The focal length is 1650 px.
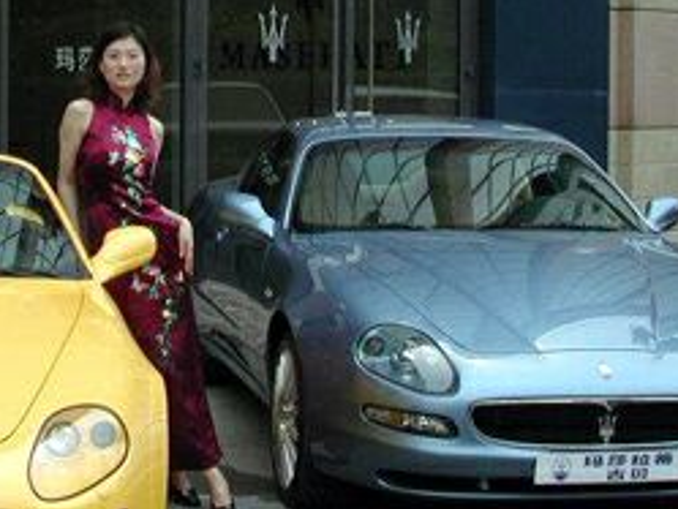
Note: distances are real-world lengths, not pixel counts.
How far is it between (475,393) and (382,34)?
30.2ft

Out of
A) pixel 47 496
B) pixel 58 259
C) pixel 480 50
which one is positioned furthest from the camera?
pixel 480 50

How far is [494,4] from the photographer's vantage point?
48.4ft

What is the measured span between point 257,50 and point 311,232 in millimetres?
6712

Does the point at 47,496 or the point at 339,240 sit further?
the point at 339,240

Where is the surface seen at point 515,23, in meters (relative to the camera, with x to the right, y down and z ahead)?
(1.59, -2.09, 14.94)

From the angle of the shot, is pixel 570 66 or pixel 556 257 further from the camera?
pixel 570 66

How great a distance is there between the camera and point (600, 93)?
15727mm

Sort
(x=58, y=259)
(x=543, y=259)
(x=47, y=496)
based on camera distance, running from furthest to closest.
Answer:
(x=543, y=259) → (x=58, y=259) → (x=47, y=496)

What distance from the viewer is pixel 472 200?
6.84 m

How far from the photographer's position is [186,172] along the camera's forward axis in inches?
498

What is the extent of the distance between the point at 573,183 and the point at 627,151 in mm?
8923

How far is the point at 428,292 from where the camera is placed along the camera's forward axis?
5.74 meters

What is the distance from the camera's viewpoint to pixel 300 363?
5878 millimetres

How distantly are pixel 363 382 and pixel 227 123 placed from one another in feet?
25.3

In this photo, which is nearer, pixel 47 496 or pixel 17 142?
pixel 47 496

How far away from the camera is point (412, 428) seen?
17.5 ft

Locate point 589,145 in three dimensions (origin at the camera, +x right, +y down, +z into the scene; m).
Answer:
(2.34, -1.03, 15.66)

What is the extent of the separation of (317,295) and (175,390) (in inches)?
24.1

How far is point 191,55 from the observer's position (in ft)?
41.5

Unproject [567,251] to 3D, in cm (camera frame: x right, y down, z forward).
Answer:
(87, -1, 639)

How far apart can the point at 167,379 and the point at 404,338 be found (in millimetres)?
899

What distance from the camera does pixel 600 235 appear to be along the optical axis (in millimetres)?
6764
